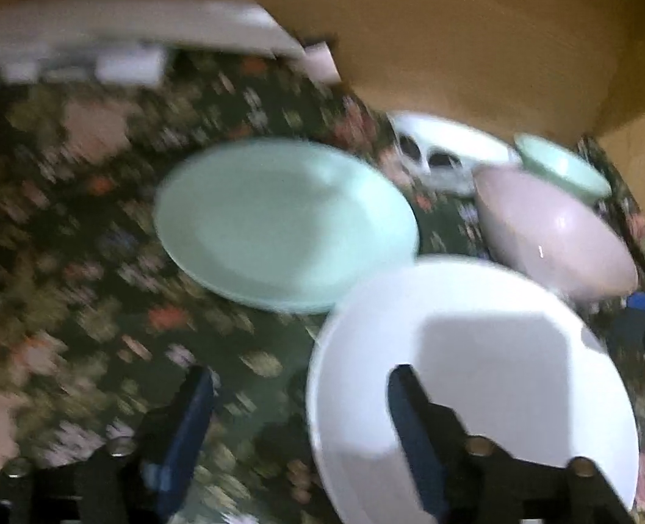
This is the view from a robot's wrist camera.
**Question:** distance the white plate at (479, 373) and the spot at (398, 289)
In cm, please.
**Answer:** 7.0

**Question:** Between the spot at (398, 289) and the spot at (107, 160), how much farther out is the latter in cm?
**Answer:** 5.4

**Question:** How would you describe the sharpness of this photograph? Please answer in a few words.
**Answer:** Soft and slightly blurred

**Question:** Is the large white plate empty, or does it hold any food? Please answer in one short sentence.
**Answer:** The large white plate is empty and holds no food.

**Question:** Out of the spot at (15, 111) and the spot at (545, 28), which one is the farther away?
**Answer:** spot at (545, 28)

**Question:** Farther one, the spot at (172, 66) or the white plate at (479, 373)?
**Answer:** spot at (172, 66)

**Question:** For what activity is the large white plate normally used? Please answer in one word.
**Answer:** Dining

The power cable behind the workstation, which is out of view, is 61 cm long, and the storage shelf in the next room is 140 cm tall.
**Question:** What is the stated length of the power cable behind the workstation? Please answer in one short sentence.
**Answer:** The power cable is stated to be 61 cm long.

